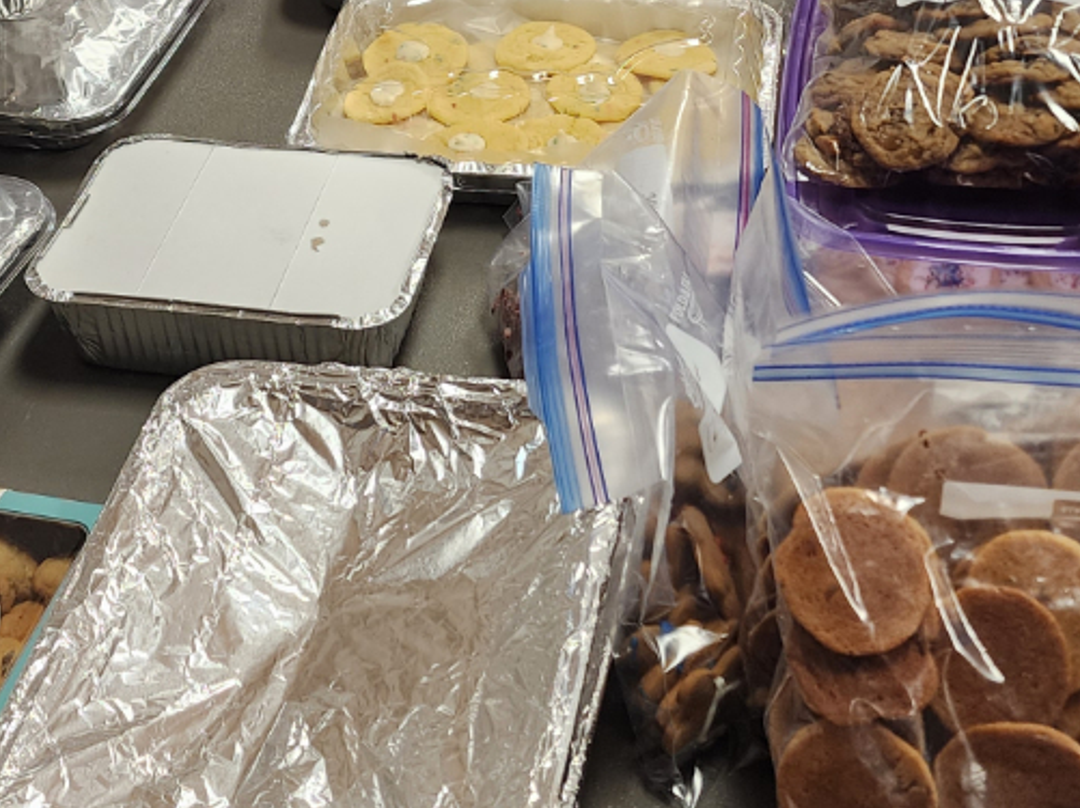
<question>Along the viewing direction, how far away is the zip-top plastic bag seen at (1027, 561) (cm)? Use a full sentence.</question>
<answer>From where the picture was taken, the zip-top plastic bag seen at (1027, 561) is about 97.5cm away.</answer>
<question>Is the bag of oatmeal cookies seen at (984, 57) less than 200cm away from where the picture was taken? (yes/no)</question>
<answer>Yes.</answer>
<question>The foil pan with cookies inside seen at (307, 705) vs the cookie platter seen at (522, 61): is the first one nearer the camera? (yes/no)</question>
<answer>Yes.</answer>
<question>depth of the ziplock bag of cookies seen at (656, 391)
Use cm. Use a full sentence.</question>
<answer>From where the picture was taken, the ziplock bag of cookies seen at (656, 391) is about 107.1cm away.</answer>
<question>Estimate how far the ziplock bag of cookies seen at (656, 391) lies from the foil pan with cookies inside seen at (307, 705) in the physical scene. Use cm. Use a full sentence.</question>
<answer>Between the foil pan with cookies inside seen at (307, 705) and the ziplock bag of cookies seen at (656, 391), the distance is 21.7cm.</answer>
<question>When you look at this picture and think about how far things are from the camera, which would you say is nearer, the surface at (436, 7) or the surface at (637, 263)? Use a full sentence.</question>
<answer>The surface at (436, 7) and the surface at (637, 263) differ in depth, and the closer of them is the surface at (637, 263).</answer>
